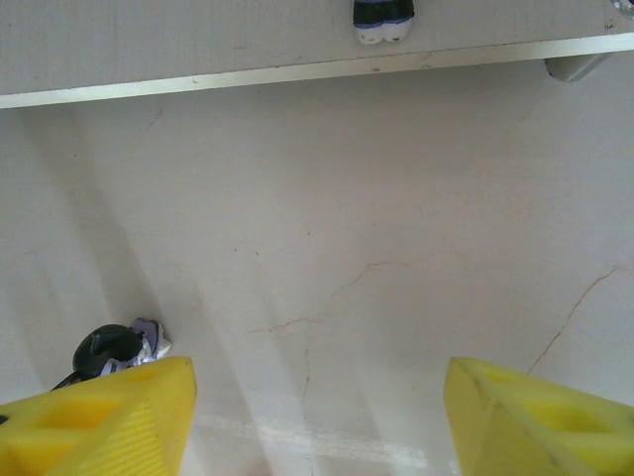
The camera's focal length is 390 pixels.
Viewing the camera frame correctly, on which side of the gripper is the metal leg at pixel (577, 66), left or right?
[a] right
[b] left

a

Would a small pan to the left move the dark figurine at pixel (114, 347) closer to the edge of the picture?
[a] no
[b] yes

a

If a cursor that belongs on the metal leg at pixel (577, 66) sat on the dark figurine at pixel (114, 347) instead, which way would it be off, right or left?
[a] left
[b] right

a

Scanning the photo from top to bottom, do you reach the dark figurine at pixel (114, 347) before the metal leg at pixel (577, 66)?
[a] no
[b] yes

a

